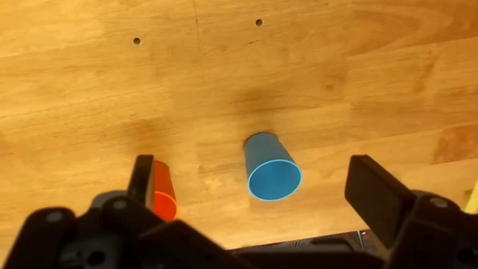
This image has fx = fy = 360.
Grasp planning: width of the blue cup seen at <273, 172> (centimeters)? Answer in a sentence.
It measures about 7.6 cm.
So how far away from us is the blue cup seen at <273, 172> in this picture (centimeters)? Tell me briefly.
Close to 56.6 cm.
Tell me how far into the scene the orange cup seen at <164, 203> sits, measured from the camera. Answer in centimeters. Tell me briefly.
56.6 cm from the camera.
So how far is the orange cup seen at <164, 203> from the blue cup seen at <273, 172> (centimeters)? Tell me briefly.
Roughly 17.8 cm in a straight line.
